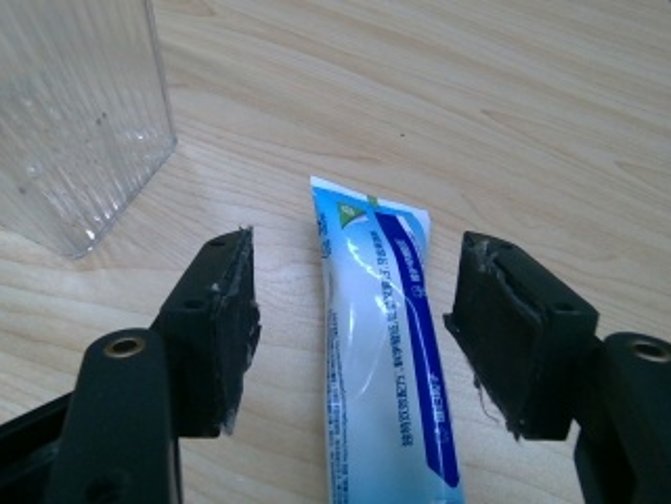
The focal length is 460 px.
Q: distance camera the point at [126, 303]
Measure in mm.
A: 184 mm.
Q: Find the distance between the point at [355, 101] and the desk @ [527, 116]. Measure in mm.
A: Around 97 mm.
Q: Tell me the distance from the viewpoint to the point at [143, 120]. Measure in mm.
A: The camera is 189 mm from the point at [143, 120].
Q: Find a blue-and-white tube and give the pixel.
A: [388, 347]
